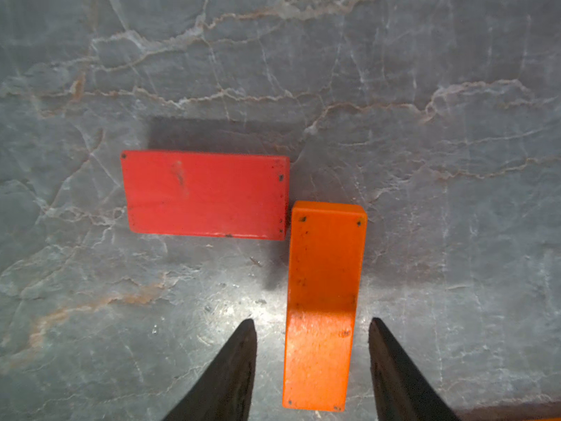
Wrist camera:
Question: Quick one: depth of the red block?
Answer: About 9 centimetres.

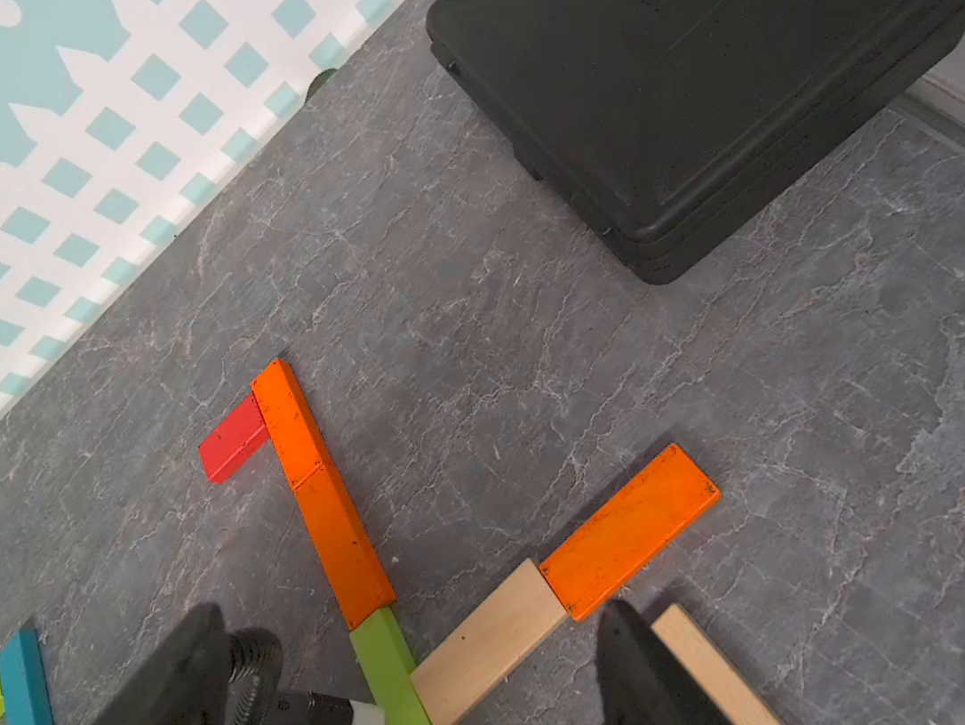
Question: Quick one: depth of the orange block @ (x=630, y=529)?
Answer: About 29 centimetres.

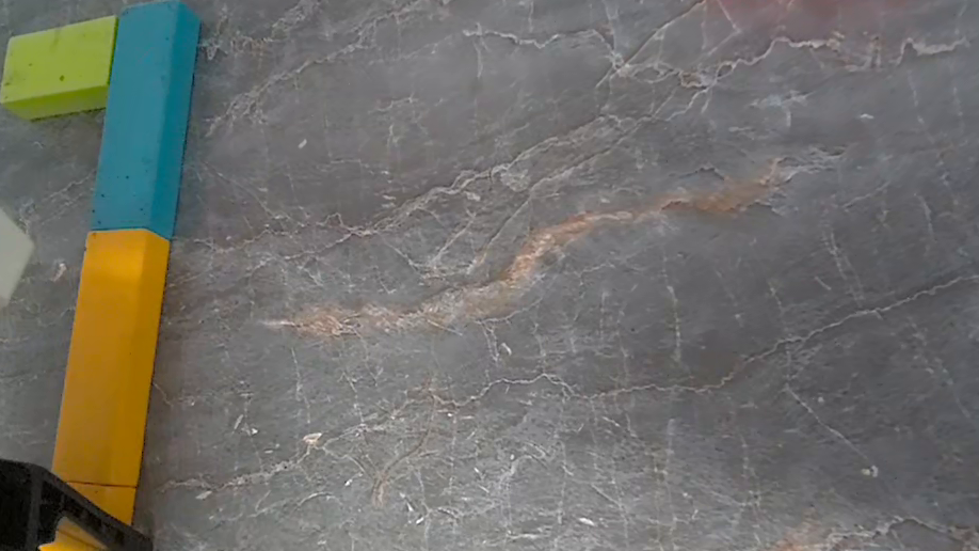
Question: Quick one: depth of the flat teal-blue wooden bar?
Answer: About 28 centimetres.

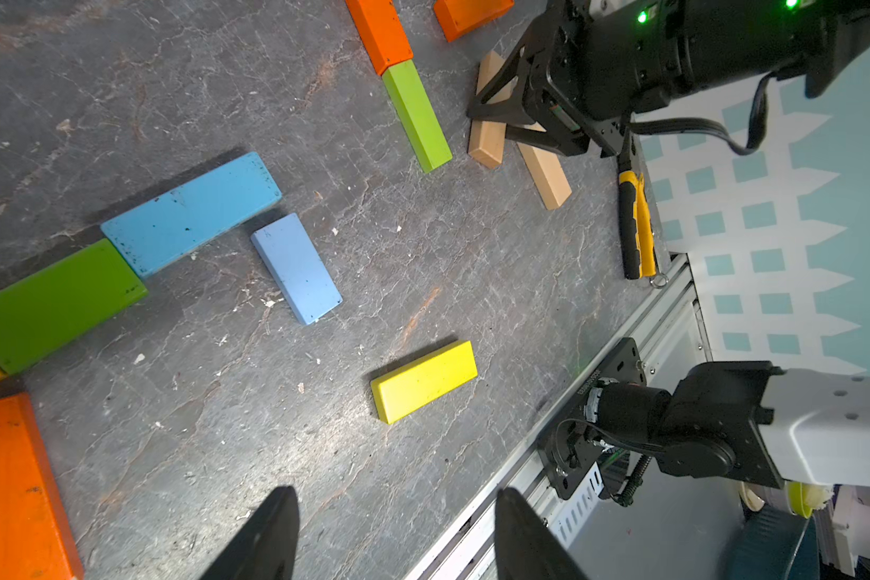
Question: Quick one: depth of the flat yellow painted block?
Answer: About 26 centimetres.

